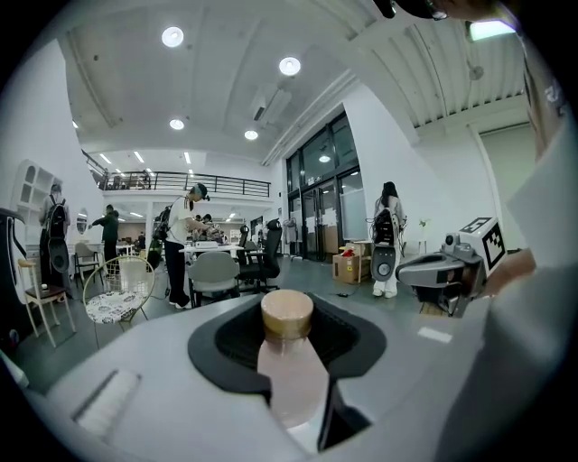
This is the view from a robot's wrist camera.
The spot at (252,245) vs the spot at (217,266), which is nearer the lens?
spot at (217,266)
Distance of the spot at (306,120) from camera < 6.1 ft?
nope
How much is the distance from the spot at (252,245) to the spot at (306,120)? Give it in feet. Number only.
15.2
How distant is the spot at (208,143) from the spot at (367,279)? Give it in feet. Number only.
24.4
